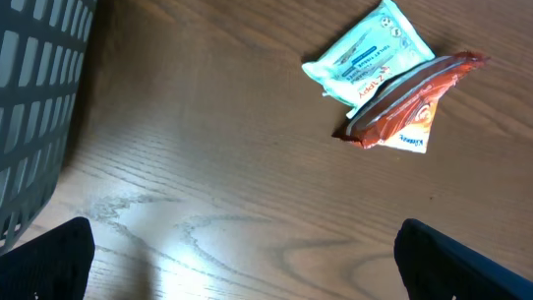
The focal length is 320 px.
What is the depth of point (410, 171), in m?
0.396
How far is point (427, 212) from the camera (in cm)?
40.7
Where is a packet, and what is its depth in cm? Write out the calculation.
Location: (381, 48)
Endpoints: (326, 95), (411, 25)
Span in pixels = √((411 − 326)² + (95 − 25)²) = 110 px
Actual span ≈ 12.6 cm
Depth = focal length × actual span ÷ span in pixels = 320 × 12.6 ÷ 110 = 36.7 cm
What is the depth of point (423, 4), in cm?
37.2
